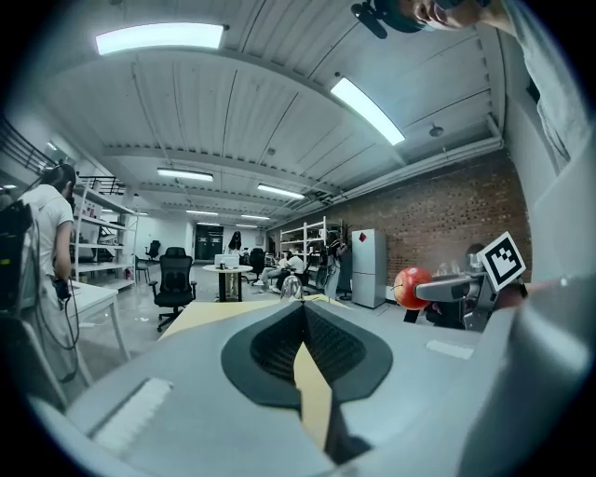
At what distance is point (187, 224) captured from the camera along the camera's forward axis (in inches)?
179.49

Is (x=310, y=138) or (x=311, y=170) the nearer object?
(x=310, y=138)

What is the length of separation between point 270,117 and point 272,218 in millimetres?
4069

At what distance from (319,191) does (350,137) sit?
6.931 feet

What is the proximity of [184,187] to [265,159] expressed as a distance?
2529 mm

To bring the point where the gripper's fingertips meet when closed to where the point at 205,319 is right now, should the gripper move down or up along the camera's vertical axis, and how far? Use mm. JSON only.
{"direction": "down", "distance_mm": 371}

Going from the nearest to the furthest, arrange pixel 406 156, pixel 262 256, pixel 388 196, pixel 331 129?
pixel 331 129 < pixel 406 156 < pixel 388 196 < pixel 262 256

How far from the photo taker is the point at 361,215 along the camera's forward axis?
10.862 ft

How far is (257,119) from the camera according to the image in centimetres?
158.0

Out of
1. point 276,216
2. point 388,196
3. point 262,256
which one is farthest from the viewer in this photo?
point 276,216

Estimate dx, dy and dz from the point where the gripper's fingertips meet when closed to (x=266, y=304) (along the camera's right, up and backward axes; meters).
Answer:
(-0.234, -0.417, -0.788)

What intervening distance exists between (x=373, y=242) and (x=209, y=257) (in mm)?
5551

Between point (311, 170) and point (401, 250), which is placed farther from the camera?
point (311, 170)

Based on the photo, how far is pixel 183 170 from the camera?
2.09m

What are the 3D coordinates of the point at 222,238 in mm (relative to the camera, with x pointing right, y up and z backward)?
(-3122, -84, -5243)

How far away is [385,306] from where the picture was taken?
2346 mm

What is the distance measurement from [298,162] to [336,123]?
45.06 inches

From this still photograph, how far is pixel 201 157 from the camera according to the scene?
6.896ft

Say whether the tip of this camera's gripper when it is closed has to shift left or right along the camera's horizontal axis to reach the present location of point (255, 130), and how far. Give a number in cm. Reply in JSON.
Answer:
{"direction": "left", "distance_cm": 67.4}

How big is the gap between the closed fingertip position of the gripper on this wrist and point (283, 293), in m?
0.80

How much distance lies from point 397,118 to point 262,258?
4780 millimetres

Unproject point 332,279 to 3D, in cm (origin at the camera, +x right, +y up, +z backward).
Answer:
(66.4, -86.3, -270.3)

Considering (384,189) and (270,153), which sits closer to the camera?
(270,153)

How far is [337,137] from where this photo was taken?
1.92m

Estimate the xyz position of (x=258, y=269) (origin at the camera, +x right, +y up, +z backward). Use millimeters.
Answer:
(-1368, -1122, -4491)

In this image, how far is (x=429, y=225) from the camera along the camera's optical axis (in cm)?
197.4

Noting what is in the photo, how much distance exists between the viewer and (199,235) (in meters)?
4.82
